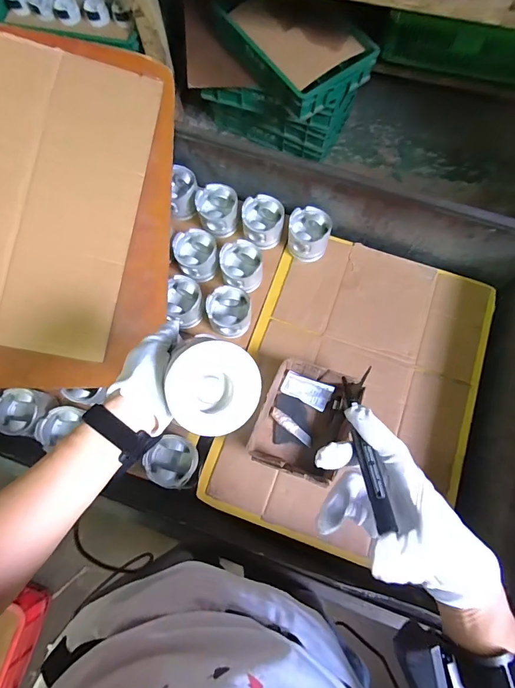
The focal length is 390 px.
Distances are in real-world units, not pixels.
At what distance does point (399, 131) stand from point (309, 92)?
61.8 cm

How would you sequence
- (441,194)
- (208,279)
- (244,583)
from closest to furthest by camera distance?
(244,583) < (208,279) < (441,194)

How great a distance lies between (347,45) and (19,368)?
1.33 meters

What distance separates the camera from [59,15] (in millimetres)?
1245

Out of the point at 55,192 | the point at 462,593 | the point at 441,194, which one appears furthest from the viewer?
the point at 441,194

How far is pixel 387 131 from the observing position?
5.199ft

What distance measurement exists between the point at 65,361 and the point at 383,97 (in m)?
1.58

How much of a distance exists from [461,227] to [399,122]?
3.399 ft

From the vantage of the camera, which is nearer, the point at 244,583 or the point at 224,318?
the point at 244,583

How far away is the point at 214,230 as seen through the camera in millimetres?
879

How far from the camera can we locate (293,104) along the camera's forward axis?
3.942 ft

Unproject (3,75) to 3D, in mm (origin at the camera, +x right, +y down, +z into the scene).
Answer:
(-465, -491, 709)

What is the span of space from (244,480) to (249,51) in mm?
1293

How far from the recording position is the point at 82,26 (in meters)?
1.26

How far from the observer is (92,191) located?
0.75m

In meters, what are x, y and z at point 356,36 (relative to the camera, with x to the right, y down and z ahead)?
(0.311, -0.964, 1.215)

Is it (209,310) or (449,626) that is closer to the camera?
(449,626)

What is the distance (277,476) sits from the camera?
2.502 feet

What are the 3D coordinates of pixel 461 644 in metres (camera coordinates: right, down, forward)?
(0.165, 0.243, 0.314)

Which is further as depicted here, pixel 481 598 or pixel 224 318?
pixel 224 318

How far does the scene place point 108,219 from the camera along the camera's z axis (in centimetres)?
75.0

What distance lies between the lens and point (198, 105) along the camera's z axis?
153.9 cm

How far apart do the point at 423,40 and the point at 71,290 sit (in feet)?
5.14
